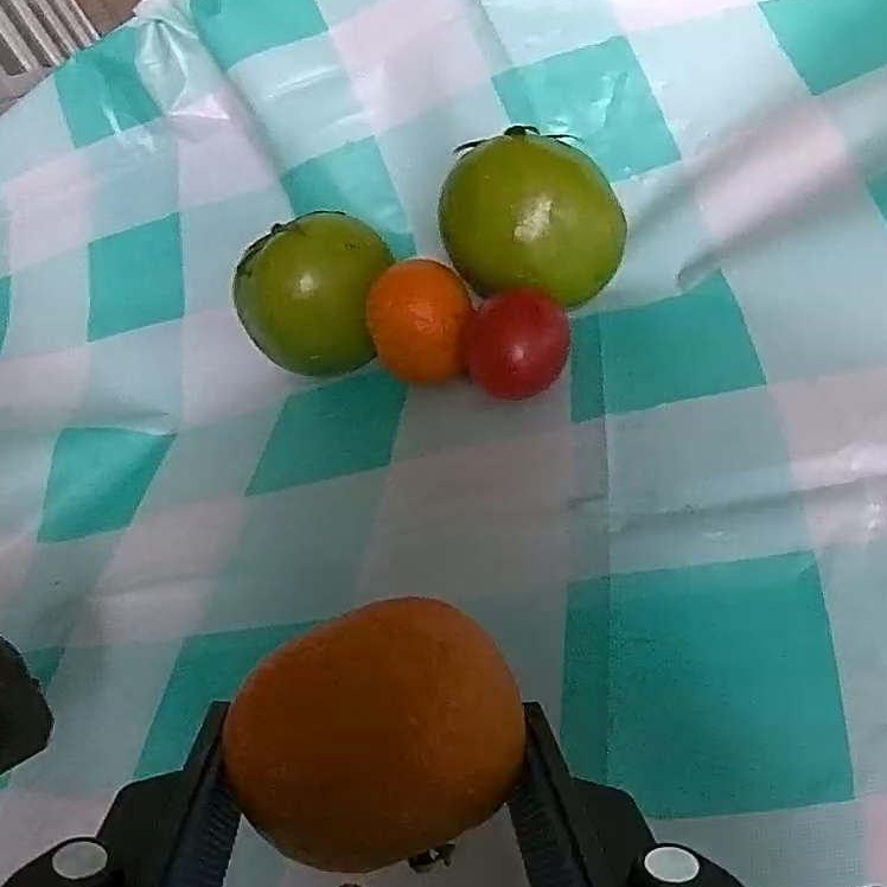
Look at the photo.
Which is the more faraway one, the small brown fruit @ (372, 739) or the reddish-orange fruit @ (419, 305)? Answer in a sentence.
Between the small brown fruit @ (372, 739) and the reddish-orange fruit @ (419, 305), the object deeper in the scene is the reddish-orange fruit.
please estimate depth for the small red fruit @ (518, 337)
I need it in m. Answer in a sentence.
From the lens, the small red fruit @ (518, 337) is about 0.198 m away.
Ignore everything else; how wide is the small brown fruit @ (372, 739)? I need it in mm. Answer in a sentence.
The real-world width of the small brown fruit @ (372, 739) is close to 43 mm.
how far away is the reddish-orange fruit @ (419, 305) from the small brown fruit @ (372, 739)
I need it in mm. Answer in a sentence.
The small brown fruit @ (372, 739) and the reddish-orange fruit @ (419, 305) are 158 mm apart.
